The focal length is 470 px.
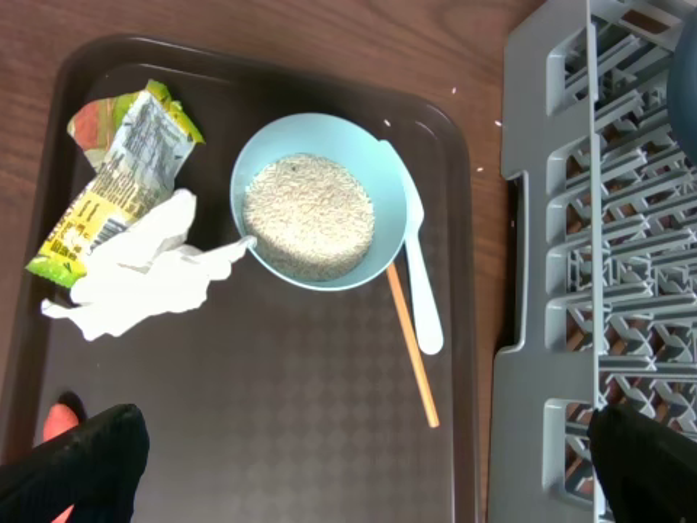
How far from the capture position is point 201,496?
29.3cm

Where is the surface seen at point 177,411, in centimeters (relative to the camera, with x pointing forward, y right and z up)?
(29.8, -10.6, -9.4)

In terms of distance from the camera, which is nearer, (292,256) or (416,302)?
(292,256)

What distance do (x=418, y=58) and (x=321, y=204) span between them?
17.8cm

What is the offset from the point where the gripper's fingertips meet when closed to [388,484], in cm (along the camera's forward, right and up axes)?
(23.6, 2.5, -12.4)

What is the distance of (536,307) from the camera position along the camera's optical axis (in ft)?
1.136

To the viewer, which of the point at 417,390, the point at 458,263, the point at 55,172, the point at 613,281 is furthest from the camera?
the point at 613,281

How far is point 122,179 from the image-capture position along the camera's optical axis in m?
0.276

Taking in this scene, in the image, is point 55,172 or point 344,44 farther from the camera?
point 344,44

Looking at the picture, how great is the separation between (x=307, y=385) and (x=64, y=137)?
224mm

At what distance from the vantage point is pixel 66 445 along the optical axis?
75 mm

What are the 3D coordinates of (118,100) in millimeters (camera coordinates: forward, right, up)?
(283, -135, 94)

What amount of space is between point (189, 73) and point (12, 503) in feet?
1.092

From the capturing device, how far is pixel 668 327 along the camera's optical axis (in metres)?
0.434

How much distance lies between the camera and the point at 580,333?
0.365m

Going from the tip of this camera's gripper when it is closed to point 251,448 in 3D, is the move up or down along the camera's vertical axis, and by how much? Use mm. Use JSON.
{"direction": "down", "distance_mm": 87}

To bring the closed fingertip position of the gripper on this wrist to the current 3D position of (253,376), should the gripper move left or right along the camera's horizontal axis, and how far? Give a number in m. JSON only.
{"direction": "left", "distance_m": 0.067}

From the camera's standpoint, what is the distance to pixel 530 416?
33.0 centimetres

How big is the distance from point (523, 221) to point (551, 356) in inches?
4.61

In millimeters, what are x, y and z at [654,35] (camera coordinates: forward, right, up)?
(383, 259, 191)

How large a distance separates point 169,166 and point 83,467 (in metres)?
0.261

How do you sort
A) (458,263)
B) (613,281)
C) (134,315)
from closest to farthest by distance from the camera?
(134,315) < (458,263) < (613,281)

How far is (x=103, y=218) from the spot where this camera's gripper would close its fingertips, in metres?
0.235

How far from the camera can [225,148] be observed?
1.117ft

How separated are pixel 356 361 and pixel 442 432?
0.087 meters

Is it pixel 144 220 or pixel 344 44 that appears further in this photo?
pixel 344 44

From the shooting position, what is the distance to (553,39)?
0.385m
